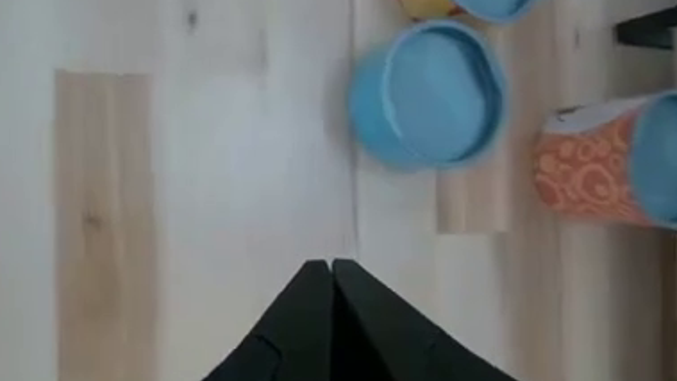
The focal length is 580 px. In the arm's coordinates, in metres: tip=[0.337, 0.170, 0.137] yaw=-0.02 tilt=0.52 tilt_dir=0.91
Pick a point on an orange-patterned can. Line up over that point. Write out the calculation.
Orange-patterned can: pixel (629, 158)
Going straight down, the gripper lands at: (187, 247)
Gap right in the picture ≈ 0.186 m
Gap up in the picture ≈ 0.040 m
Picture right, in the arm's axes = (cos(yaw), sin(yaw)) = (cos(-0.02), sin(-0.02)) = (1.000, -0.020)
Picture up, in the arm's axes = (-sin(yaw), cos(yaw)) = (0.020, 1.000)
Move = gap right · picture right + gap up · picture up = 0.186 · (1.000, -0.020) + 0.040 · (0.020, 1.000) = (0.187, 0.036) m
New position = tip + move = (0.337, 0.170) + (0.187, 0.036) = (0.524, 0.206) m
Distance to move = √(0.187² + 0.036²) = 0.190 m
Already lined up (within 0.02 m)? 0.190 ≥ 0.02, so no
